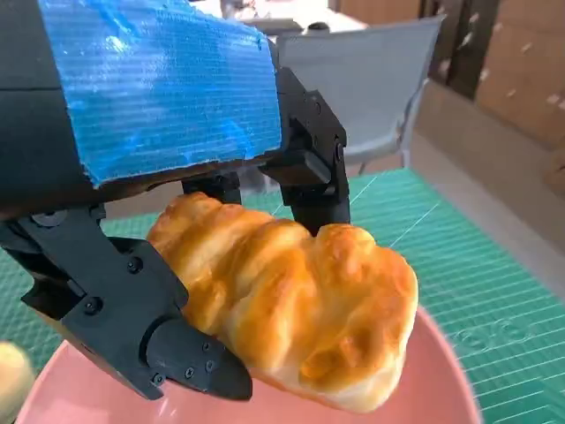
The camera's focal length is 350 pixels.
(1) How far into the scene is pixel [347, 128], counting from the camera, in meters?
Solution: Approx. 1.059 m.
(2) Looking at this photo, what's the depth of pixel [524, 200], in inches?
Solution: Approx. 61.9 in.
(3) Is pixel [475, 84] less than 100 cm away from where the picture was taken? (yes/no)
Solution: No.
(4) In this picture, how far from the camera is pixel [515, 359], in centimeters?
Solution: Approx. 25.3 cm.
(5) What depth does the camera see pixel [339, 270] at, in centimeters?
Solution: Approx. 10.8 cm.
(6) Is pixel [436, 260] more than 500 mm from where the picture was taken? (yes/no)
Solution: No.
